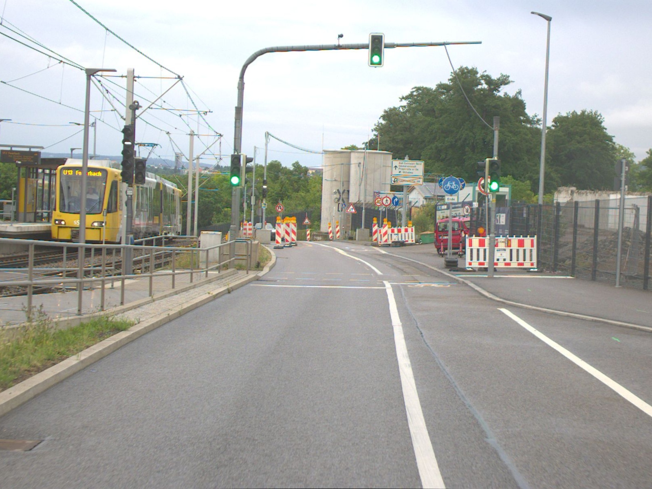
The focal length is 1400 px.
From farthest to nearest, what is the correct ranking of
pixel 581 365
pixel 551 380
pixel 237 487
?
pixel 581 365
pixel 551 380
pixel 237 487

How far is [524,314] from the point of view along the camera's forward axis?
22540 mm

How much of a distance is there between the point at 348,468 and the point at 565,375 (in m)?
5.57

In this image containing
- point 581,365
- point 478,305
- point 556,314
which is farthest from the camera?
point 478,305

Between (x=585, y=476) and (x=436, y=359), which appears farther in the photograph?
(x=436, y=359)

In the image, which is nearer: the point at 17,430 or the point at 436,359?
the point at 17,430

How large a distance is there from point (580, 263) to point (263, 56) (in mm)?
10995

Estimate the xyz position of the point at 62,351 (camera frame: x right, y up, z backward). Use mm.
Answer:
(-2566, -1040, -13612)

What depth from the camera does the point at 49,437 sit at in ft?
31.6

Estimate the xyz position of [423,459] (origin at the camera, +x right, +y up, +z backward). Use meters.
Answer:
(0.62, -1.35, -8.82)

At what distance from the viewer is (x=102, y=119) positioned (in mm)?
28335

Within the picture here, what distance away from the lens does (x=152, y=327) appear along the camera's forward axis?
17682 millimetres

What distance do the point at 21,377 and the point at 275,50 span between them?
30432 millimetres

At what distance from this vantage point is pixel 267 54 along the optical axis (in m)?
41.2

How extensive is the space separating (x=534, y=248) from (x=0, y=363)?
31.4 metres

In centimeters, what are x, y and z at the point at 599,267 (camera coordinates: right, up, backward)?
(722, -59, -3681)

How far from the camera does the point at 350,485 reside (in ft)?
26.2

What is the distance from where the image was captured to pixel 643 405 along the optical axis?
11453 millimetres

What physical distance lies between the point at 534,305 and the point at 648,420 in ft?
44.9

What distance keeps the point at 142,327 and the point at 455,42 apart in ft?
84.8

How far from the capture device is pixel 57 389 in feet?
39.4

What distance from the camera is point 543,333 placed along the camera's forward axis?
18.8 metres

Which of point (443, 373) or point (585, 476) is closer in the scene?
point (585, 476)
